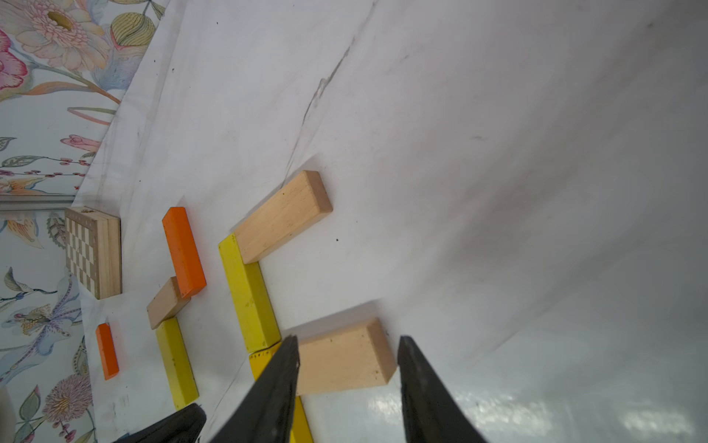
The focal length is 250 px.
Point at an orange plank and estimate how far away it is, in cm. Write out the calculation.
Pixel: (178, 231)
Edges: (172, 207), (195, 294)
Size in pixels = sqrt((195 - 172)**2 + (294 - 207)**2) = 90 px
True size ~ 9.0 cm
Depth = focal length * true size / size in pixels = 250 * 9.0 / 90 = 25.0 cm
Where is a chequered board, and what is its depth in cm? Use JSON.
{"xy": [82, 237], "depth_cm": 42.2}
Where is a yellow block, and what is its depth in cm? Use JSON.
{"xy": [259, 329], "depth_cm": 18.5}
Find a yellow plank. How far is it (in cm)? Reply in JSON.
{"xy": [259, 359], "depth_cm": 18.7}
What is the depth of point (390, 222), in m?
0.139
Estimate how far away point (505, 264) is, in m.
0.109
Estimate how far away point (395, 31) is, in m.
0.133
